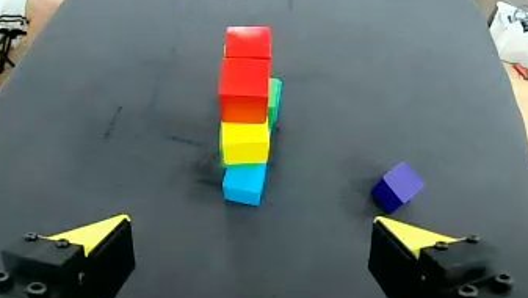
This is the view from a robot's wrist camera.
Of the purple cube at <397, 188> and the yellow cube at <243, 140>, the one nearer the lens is the yellow cube.
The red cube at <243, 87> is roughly 2.9 centimetres across.
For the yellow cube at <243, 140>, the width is 3.1 centimetres.
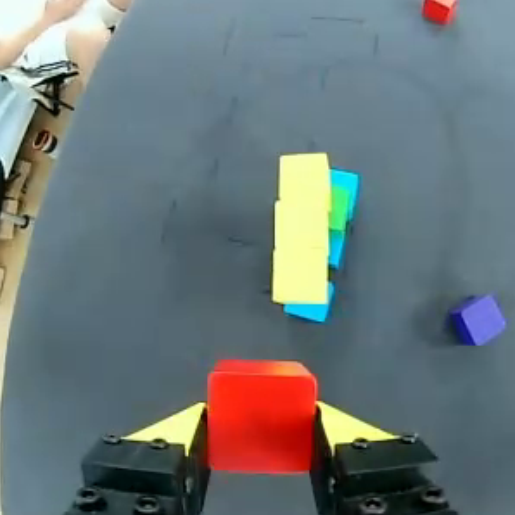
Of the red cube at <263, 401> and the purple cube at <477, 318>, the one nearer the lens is the red cube.
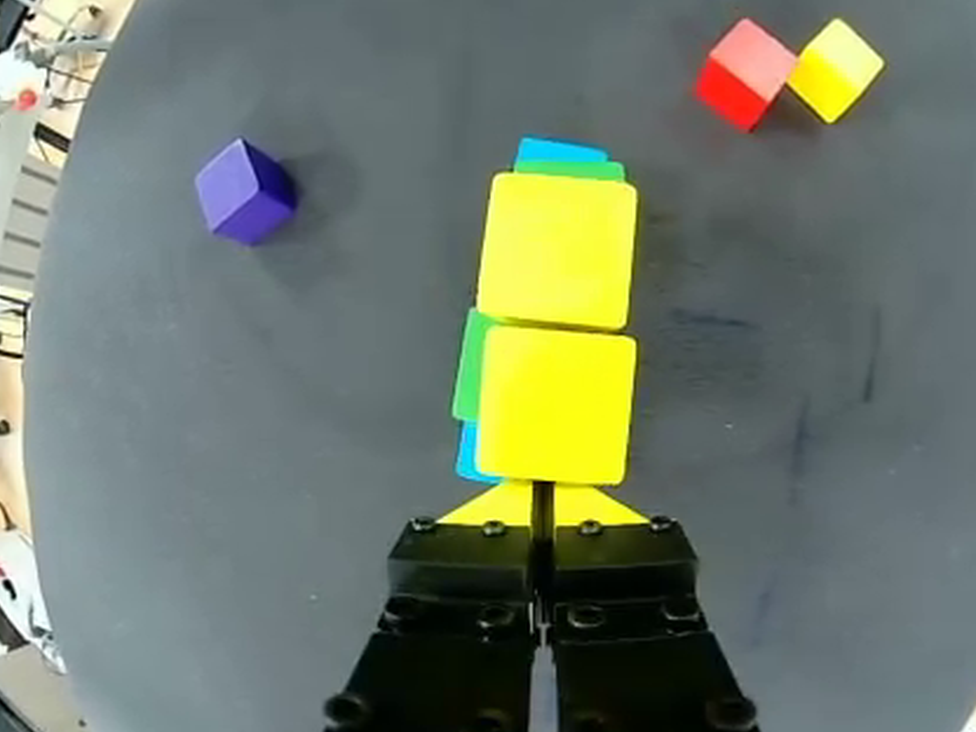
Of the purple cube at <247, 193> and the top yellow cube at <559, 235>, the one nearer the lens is the top yellow cube.
